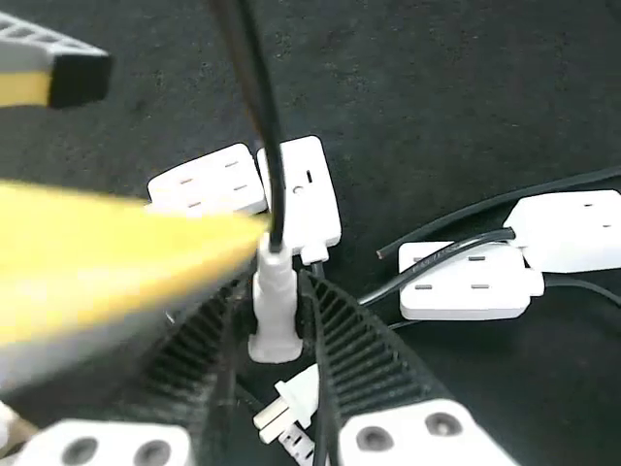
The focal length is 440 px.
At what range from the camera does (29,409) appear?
0.190 meters

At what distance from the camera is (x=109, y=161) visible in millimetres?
213

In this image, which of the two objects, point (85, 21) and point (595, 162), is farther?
point (85, 21)

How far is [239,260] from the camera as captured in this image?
0.098 metres

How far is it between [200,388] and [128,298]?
0.026 m

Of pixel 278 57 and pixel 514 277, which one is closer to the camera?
pixel 514 277

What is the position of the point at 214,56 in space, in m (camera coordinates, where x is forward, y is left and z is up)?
(0.222, 0.053, 0.089)

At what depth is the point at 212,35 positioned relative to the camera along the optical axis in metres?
0.225

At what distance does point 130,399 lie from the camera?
0.275 feet

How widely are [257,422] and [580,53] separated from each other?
22.9 cm

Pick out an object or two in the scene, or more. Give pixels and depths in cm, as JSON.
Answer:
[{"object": "socket", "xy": [303, 189], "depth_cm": 18.5}, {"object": "white plug", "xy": [274, 325], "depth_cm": 12.8}]

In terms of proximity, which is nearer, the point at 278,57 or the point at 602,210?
the point at 602,210

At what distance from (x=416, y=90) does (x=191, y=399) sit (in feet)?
0.595

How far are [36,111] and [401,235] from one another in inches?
7.54

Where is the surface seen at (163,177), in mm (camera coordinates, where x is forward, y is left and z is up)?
(195, 70, 25)

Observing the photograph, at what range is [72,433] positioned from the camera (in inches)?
2.90

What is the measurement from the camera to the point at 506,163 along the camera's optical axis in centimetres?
20.6

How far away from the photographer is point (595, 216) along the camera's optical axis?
0.175m
